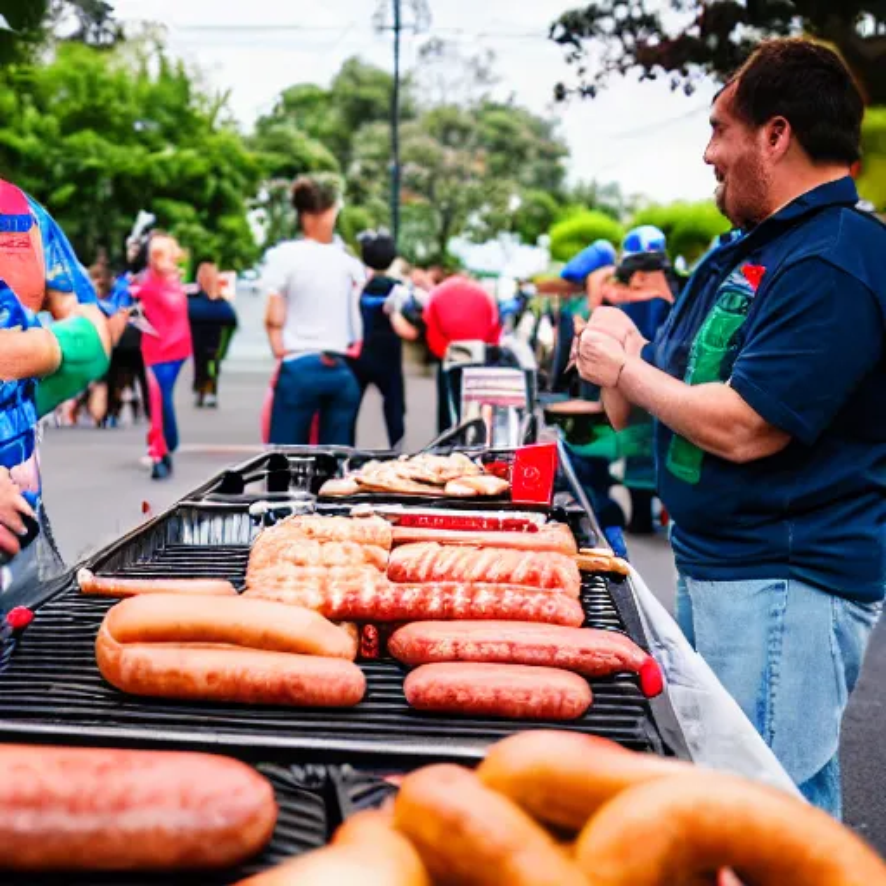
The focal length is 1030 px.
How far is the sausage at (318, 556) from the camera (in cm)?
236.1
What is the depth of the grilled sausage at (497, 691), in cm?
167.9
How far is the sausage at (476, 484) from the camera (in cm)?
334.6
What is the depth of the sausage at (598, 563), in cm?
248.0
